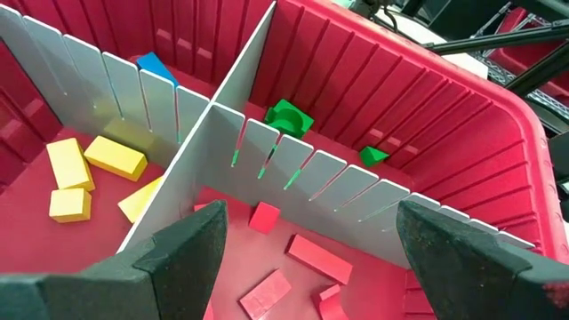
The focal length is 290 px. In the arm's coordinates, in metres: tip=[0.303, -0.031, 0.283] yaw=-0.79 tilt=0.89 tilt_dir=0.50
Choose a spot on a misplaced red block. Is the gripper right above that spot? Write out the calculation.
Misplaced red block: pixel (265, 214)
Where the gripper would land: (221, 285)
Offset right in the picture ≈ 0.047 m
Offset up in the picture ≈ 0.087 m
Picture right, in the arm's axes = (cos(yaw), sin(yaw)) = (cos(-0.79), sin(-0.79)) = (0.704, -0.710)
Picture up, in the arm's axes = (-sin(yaw), cos(yaw)) = (0.710, 0.704)
Move = offset right · picture right + offset up · picture up = 0.047 · (0.704, -0.710) + 0.087 · (0.710, 0.704) = (0.095, 0.028) m
Goal = tip + move = (0.303, -0.031) + (0.095, 0.028) = (0.398, -0.003) m
Length of the move = √(0.095² + 0.028²) = 0.099 m
Lined up (within 0.02 m)? 0.099 ≥ 0.02, so no
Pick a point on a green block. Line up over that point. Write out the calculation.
Green block: pixel (287, 119)
Where the gripper would land: (221, 285)
Offset right in the picture ≈ 0.075 m
Offset up in the picture ≈ 0.240 m
Picture right, in the arm's axes = (cos(yaw), sin(yaw)) = (cos(-0.79), sin(-0.79)) = (0.704, -0.710)
Picture up, in the arm's axes = (-sin(yaw), cos(yaw)) = (0.710, 0.704)
Move = offset right · picture right + offset up · picture up = 0.075 · (0.704, -0.710) + 0.240 · (0.710, 0.704) = (0.223, 0.116) m
Goal = tip + move = (0.303, -0.031) + (0.223, 0.116) = (0.526, 0.085) m
Length of the move = √(0.223² + 0.116²) = 0.251 m
Lined up before moving (within 0.02 m)? 0.251 ≥ 0.02, so no
